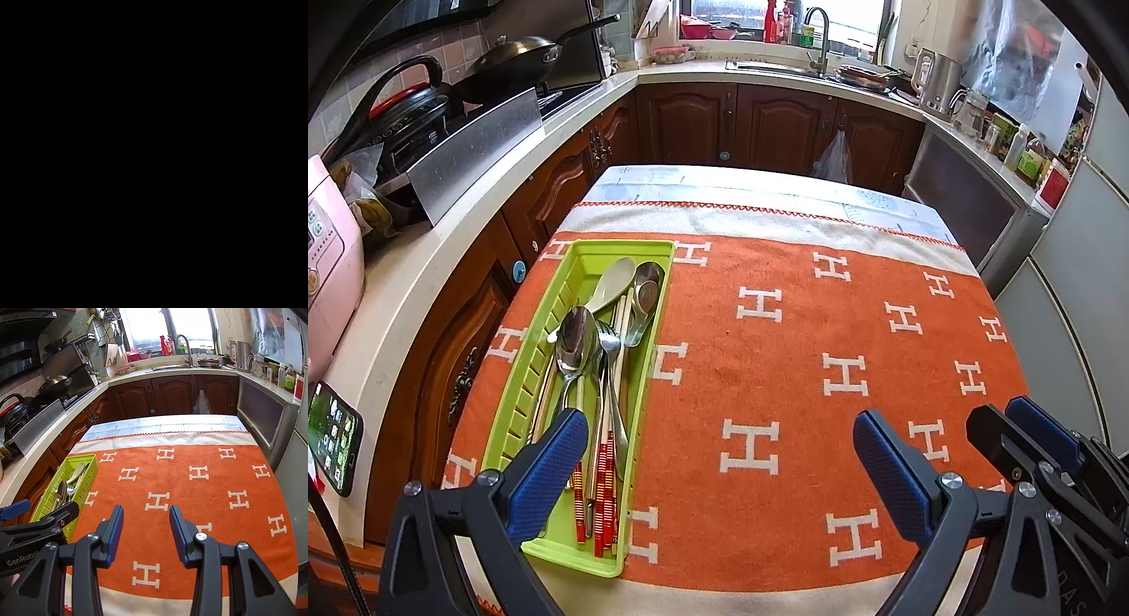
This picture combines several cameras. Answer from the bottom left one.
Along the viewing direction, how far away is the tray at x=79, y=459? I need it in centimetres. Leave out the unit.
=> 39.2
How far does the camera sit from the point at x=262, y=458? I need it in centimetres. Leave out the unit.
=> 33.0
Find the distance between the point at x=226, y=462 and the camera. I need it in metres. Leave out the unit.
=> 0.342
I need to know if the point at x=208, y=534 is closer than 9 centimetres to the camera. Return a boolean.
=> false
